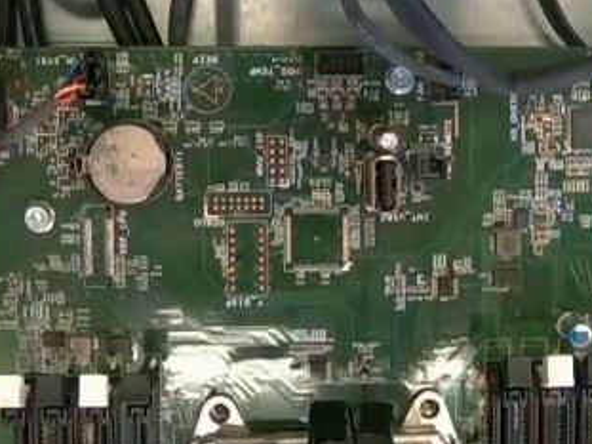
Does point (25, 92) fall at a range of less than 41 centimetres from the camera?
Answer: Yes.
